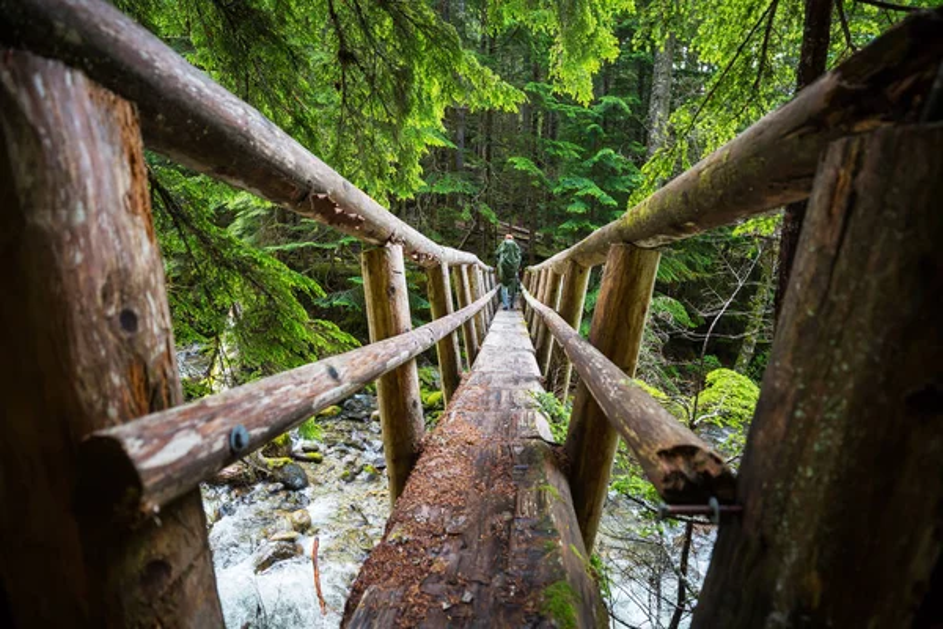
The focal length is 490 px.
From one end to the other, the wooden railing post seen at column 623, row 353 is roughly 132 cm.
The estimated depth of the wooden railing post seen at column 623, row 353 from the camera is 211 cm.
